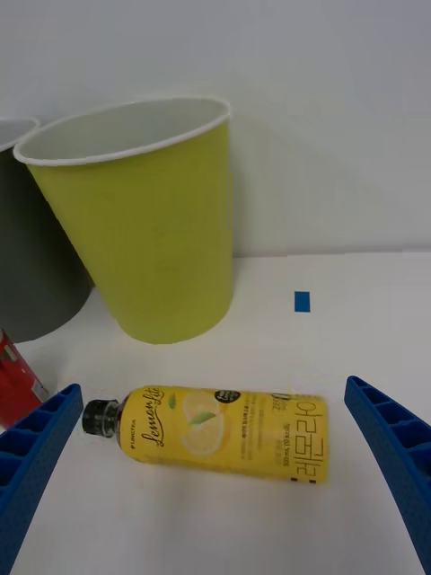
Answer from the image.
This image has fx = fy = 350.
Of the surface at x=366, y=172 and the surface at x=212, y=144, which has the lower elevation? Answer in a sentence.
The surface at x=366, y=172 is lower.
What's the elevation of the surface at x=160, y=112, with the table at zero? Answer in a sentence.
Its height is 21.5 centimetres.
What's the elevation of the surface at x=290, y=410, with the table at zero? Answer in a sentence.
Its height is 6.4 centimetres.
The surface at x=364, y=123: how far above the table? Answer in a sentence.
Its height is 17.7 centimetres.
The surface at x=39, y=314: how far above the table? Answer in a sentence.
It's 3.3 centimetres up.
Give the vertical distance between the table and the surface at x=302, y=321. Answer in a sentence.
Its height is 0.0 centimetres.
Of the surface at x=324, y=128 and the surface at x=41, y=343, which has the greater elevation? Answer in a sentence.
It's the surface at x=324, y=128.
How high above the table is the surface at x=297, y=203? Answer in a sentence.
It's 8.1 centimetres up.
